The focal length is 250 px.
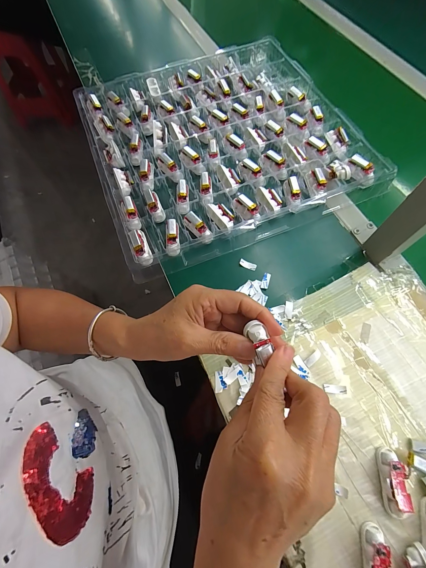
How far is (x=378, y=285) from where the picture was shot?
36.7cm

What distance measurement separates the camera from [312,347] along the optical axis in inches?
12.97

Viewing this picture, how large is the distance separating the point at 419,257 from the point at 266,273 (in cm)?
58.8

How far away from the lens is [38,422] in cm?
22.3

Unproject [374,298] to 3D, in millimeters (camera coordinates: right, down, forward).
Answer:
(233, 22, 359)

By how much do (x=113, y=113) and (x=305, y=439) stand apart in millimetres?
641

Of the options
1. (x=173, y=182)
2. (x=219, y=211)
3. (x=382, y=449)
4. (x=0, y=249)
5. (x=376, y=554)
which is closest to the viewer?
(x=376, y=554)

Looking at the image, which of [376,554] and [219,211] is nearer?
[376,554]

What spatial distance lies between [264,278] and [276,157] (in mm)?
224

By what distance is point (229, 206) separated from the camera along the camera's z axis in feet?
1.393

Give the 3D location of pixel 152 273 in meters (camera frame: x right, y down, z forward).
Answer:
(-0.093, -0.015, 0.375)

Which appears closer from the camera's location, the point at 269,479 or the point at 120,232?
the point at 269,479

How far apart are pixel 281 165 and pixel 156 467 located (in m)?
0.514

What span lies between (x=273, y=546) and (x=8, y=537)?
173 millimetres

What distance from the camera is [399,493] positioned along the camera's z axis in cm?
25.1

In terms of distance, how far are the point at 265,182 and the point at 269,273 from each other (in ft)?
0.559

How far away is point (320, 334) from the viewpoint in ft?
1.116

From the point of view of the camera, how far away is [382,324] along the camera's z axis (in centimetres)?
34.2

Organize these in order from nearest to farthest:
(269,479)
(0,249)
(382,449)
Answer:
(269,479) → (382,449) → (0,249)

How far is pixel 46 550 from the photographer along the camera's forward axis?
170mm

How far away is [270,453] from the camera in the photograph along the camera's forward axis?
0.450 feet

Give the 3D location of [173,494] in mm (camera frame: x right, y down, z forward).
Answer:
(-60, 318, 358)

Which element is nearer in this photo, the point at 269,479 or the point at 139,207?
the point at 269,479
